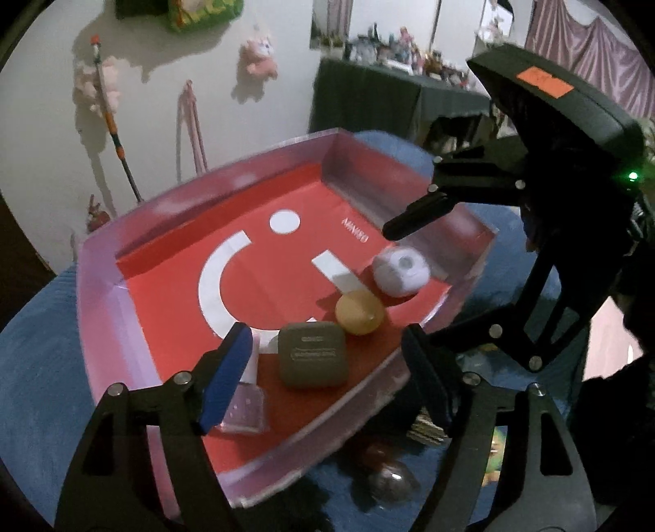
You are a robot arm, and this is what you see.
- the olive case at (313, 353) measured width: 4.7 cm
- viewer distance to the olive case at (313, 353): 16.4 cm
